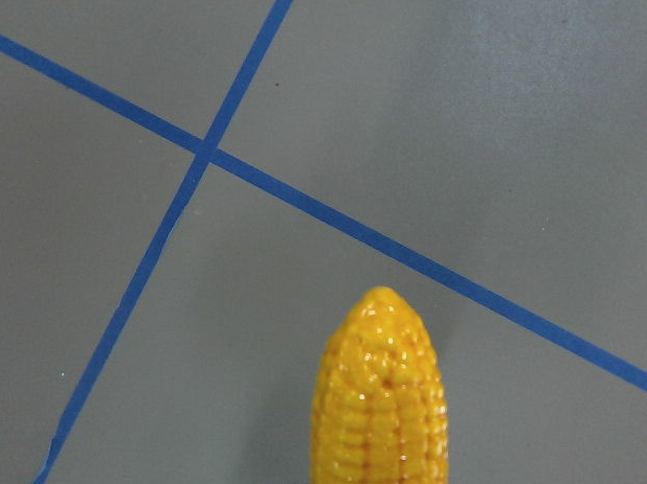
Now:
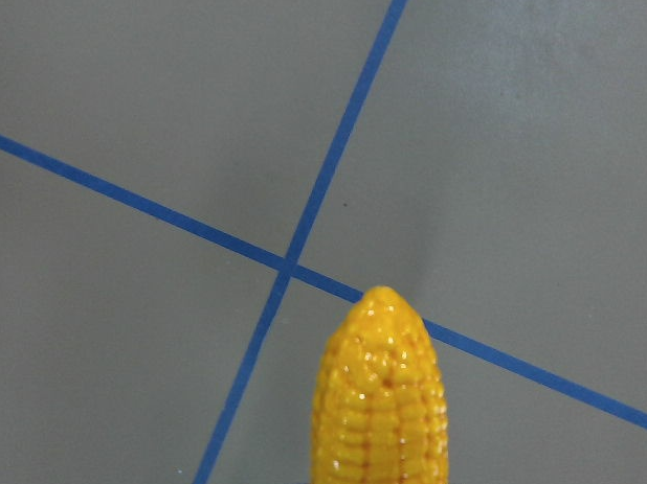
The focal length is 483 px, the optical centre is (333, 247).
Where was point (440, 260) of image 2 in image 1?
[376, 157]
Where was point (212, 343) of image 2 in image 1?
[113, 230]
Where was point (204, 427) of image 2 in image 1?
[96, 325]
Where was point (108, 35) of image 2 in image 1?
out of view
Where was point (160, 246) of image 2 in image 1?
[67, 115]
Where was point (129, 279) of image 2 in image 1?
[28, 151]
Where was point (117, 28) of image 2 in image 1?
out of view
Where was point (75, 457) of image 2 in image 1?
out of view
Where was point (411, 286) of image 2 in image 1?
[342, 184]
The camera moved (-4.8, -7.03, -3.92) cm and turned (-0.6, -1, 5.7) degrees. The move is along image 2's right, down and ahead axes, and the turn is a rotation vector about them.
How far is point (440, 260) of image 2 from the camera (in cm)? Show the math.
In image 1: (376, 157)
Lens distortion: small
Without the rotation = (376, 157) rotated by (0.6, 1, -5.7) degrees = (375, 147)
Disparity in y = 147 - 260 = -113 px
Pixels from centre = 147 - 247 = -100 px
Depth = (focal length · move down - pixels from centre · move ahead) / disparity = (483 · (-7.03) - (-100) · (-3.92)) / (-113) = (-3395.49 - 392) / (-113) = -3787.49 / (-113) = 33.5 cm
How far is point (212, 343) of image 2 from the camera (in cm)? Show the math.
In image 1: (113, 230)
Lens distortion: small
Without the rotation = (113, 230) rotated by (0.6, 1, -5.7) degrees = (122, 246)
Disparity in y = 246 - 343 = -97 px
Pixels from centre = 246 - 247 = -1 px
Depth = (focal length · move down - pixels from centre · move ahead) / disparity = (483 · (-7.03) - (-1) · (-3.92)) / (-97) = (-3395.49 - 3.92) / (-97) = -3399.41 / (-97) = 35.0 cm
